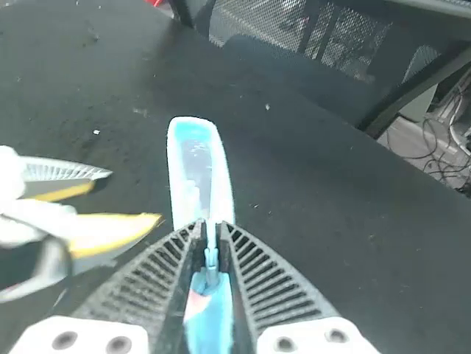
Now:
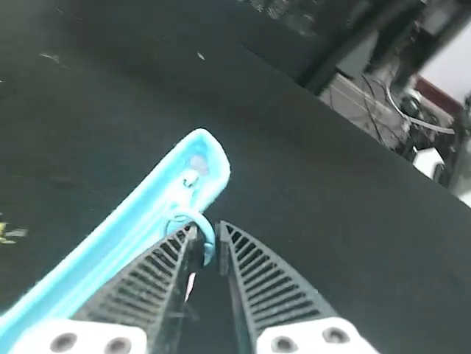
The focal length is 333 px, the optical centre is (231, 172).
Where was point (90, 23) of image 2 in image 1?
[173, 82]
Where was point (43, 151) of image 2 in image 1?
[134, 192]
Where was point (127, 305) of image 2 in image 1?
on the gripper
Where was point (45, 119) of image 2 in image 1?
[136, 164]
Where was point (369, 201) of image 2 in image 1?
[440, 247]
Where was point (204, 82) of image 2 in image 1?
[271, 129]
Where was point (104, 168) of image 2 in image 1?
hidden
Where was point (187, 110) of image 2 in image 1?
[255, 156]
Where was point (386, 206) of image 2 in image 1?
[459, 252]
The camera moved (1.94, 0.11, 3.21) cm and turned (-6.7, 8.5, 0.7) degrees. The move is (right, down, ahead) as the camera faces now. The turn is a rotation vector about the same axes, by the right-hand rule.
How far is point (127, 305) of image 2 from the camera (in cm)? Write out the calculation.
Same point in image 1: it moves with the camera, so can't triangulate
Depth ~ 8.5 cm
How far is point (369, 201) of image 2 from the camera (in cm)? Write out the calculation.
Same point in image 1: (440, 247)
Lens distortion: small
Without the rotation = (440, 247) rotated by (6.7, -8.5, -0.7) degrees = (374, 201)
Shift in x = 374 - 369 = 5 px, too small to triangulate
Depth ~ 40.3 cm
